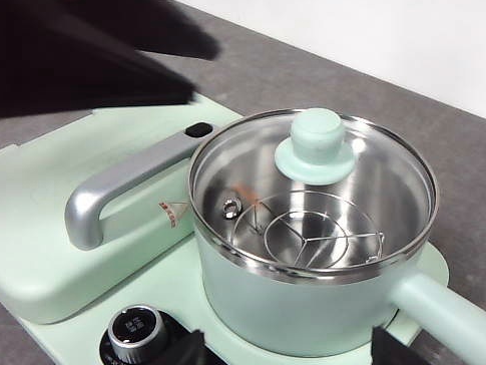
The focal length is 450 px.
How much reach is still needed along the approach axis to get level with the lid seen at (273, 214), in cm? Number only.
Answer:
22
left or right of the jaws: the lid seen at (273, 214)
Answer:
left
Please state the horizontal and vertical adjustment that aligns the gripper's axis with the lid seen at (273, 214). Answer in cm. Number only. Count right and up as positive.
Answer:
-1, -4
